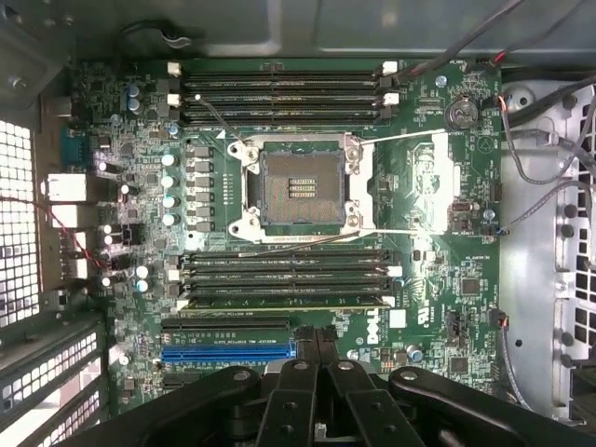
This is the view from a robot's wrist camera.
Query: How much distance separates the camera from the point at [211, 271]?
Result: 0.259 m
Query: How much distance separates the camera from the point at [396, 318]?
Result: 0.266 m
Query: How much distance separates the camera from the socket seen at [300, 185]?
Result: 0.259 m
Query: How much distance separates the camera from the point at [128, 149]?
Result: 0.256 m
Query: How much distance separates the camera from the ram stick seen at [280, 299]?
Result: 0.263 m
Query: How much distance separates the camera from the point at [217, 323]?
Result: 0.255 m
